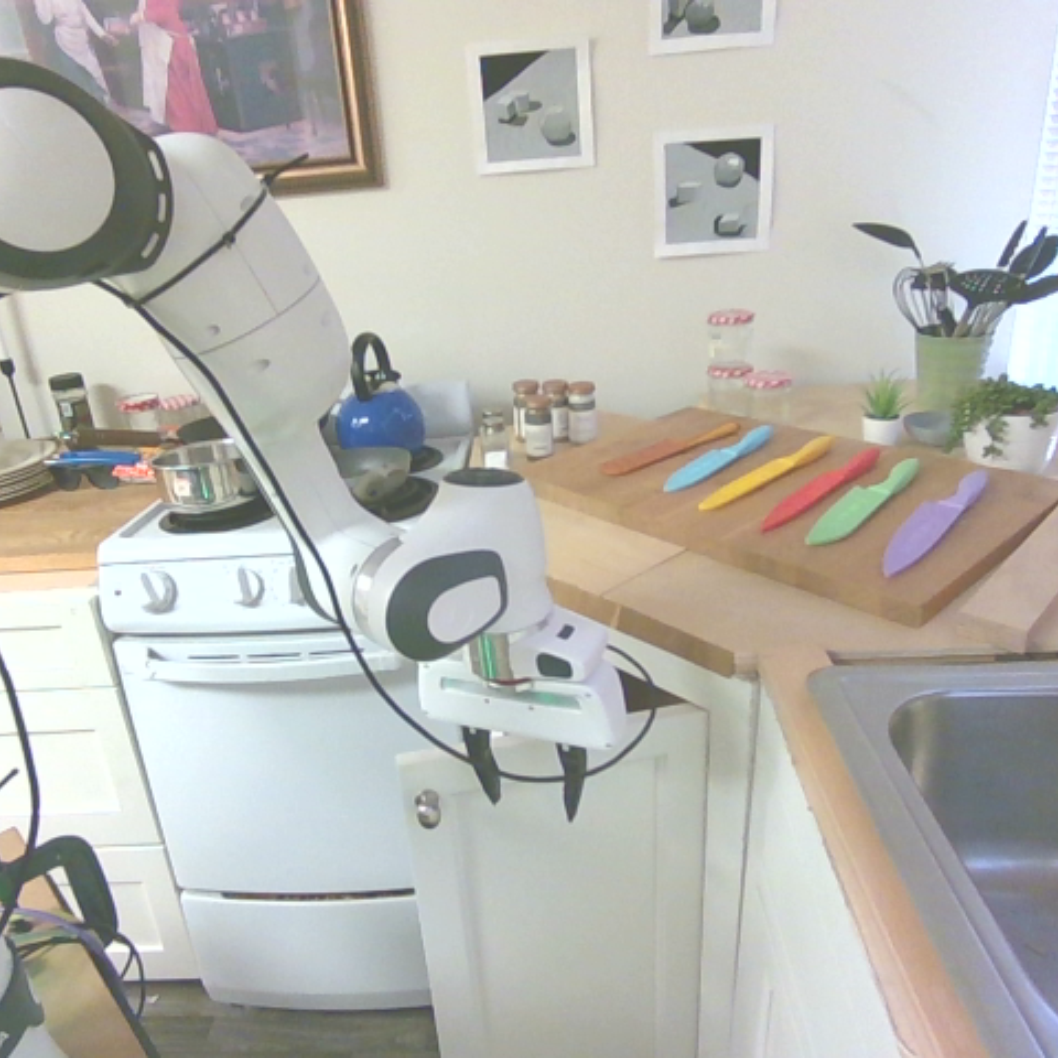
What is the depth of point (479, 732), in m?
0.83
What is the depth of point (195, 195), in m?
0.48
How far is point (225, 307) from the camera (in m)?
0.50
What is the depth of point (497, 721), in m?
0.81
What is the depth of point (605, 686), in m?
0.74
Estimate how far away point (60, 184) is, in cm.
38.3
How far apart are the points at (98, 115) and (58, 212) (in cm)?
5.1
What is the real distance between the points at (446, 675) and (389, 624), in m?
0.18
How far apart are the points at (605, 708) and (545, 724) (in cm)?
6.8
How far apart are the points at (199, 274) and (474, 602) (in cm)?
31.1
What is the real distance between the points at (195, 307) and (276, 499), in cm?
21.2
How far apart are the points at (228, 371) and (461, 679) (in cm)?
39.3
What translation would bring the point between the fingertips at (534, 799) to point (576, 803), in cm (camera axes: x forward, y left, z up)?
-3.4, -3.8, 0.6
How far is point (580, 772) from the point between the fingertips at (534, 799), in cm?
7.2
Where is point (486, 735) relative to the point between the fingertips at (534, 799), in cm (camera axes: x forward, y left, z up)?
-1.0, 4.8, 6.5
